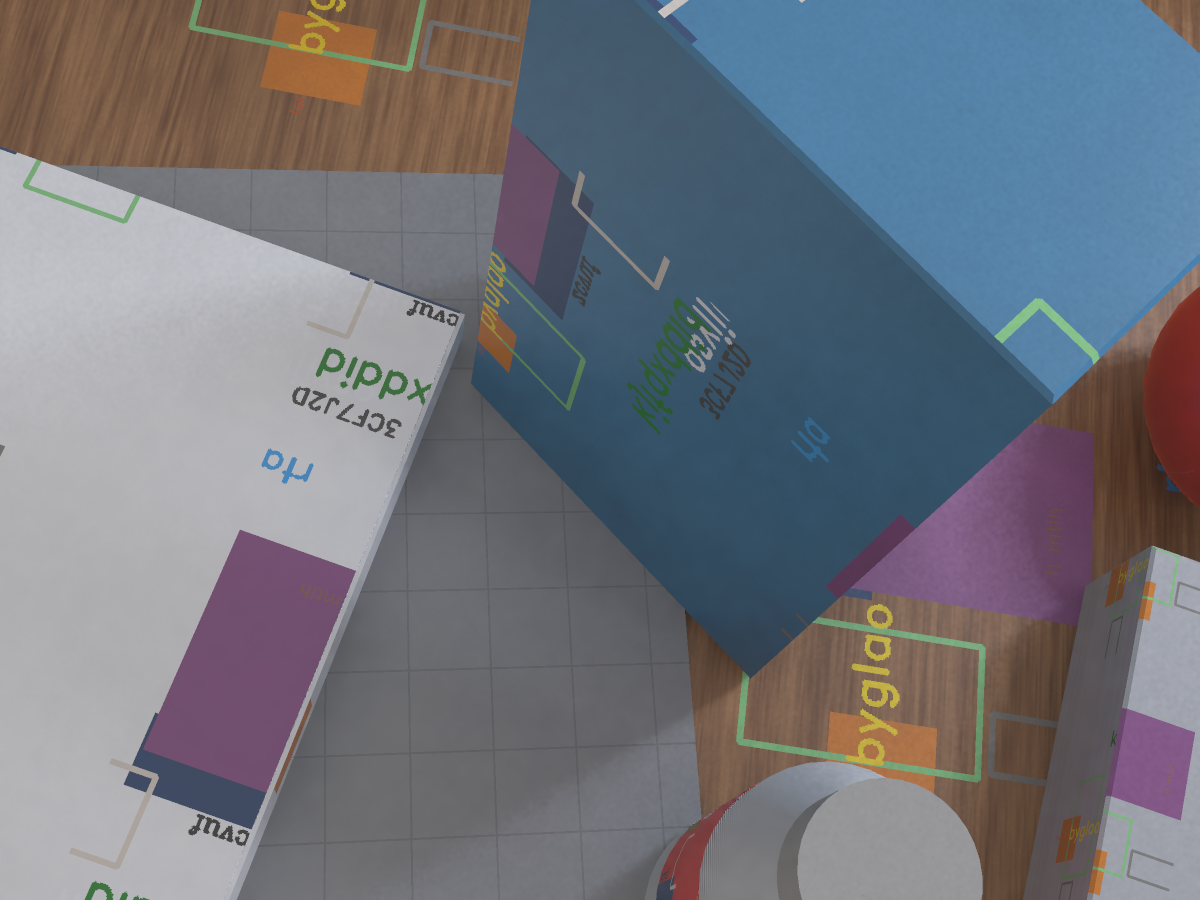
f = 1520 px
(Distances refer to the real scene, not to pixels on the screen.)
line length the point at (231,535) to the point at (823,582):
13 cm.
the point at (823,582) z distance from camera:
28 cm.
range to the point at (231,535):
33 cm.
